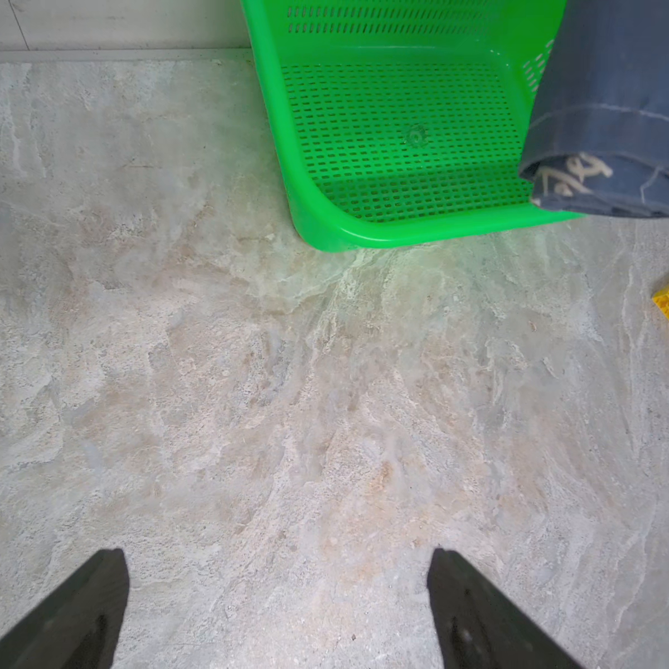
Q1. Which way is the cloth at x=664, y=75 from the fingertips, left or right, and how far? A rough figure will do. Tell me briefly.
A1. 16 cm right.

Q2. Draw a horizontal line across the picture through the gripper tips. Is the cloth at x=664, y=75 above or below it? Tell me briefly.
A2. The cloth at x=664, y=75 appears above the gripper tips in the picture.

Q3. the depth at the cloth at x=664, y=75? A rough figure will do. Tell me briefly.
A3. 16 cm from the camera.

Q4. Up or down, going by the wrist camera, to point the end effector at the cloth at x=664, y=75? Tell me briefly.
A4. Needs to go up.

